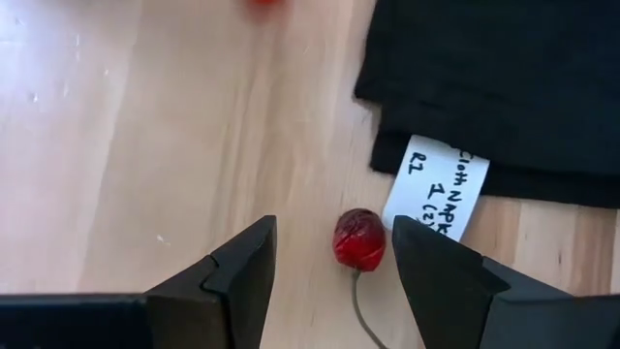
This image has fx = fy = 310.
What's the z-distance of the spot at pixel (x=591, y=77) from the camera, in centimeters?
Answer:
about 13.3 centimeters
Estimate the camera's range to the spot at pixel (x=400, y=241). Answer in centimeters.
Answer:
about 9.8 centimeters
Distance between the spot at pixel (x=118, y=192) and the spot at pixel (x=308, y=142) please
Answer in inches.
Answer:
about 3.2 inches
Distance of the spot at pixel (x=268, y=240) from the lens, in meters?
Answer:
about 0.089 meters
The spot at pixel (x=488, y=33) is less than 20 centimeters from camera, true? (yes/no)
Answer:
yes
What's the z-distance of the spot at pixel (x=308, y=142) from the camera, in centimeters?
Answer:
about 13.6 centimeters
